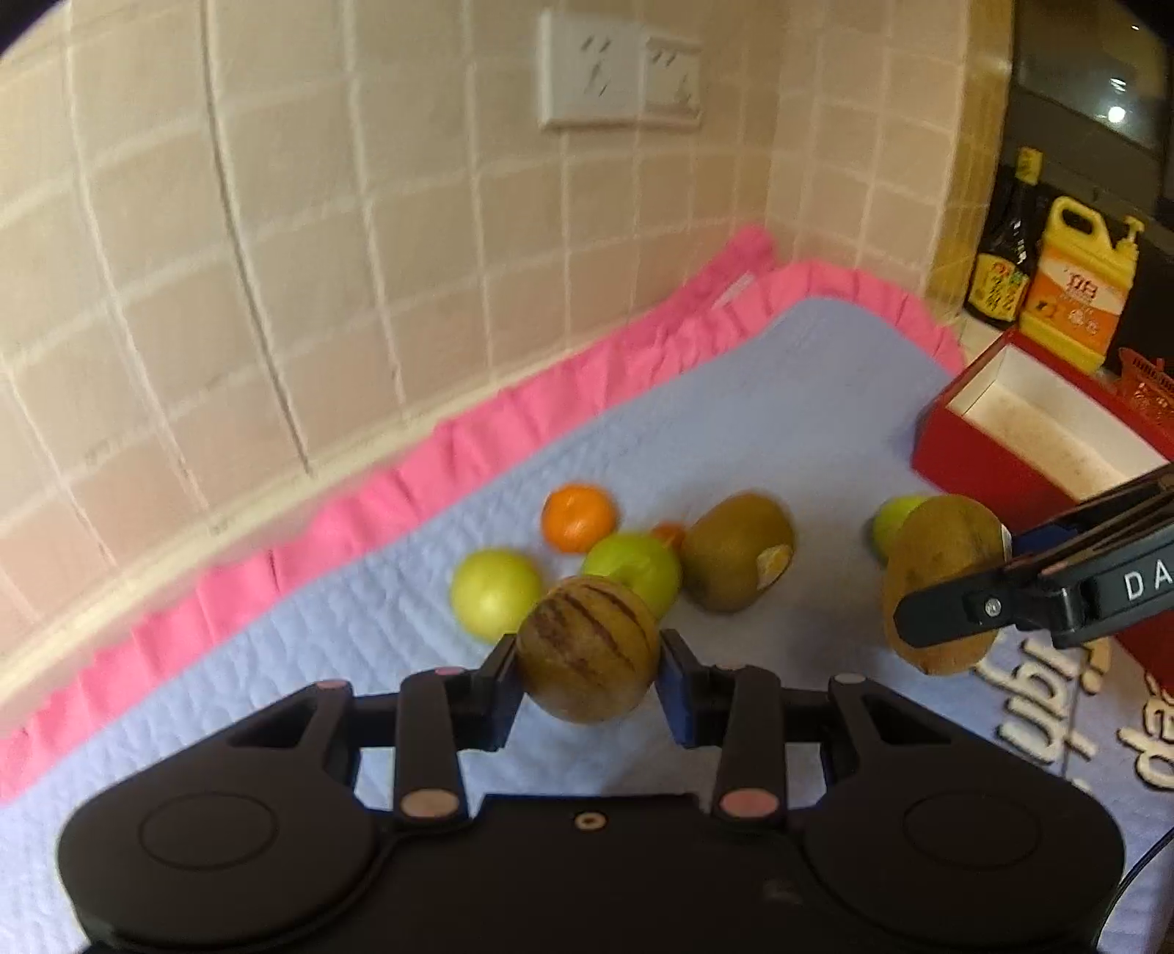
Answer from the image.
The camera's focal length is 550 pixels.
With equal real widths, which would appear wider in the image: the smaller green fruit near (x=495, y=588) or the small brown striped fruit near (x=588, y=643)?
The small brown striped fruit

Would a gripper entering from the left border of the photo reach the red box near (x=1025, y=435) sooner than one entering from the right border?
No

